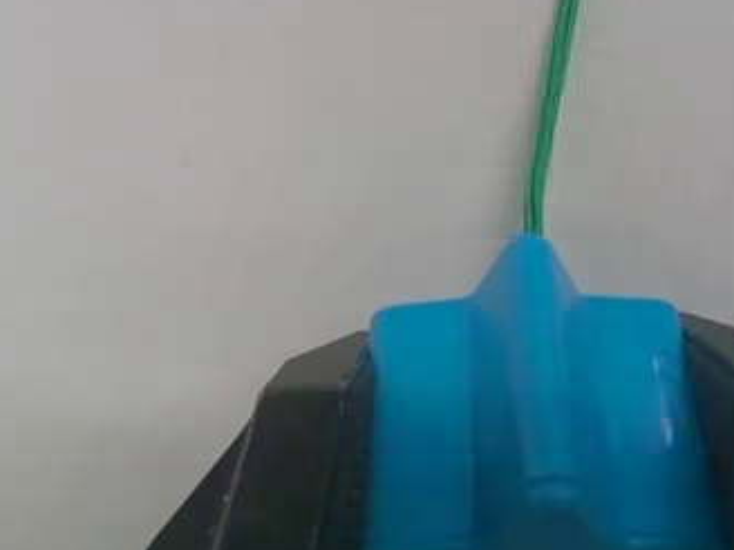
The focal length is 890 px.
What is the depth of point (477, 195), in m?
0.114
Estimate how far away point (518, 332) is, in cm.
7.9
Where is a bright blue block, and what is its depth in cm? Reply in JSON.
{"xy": [538, 432], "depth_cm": 7.2}
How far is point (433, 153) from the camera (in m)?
0.117
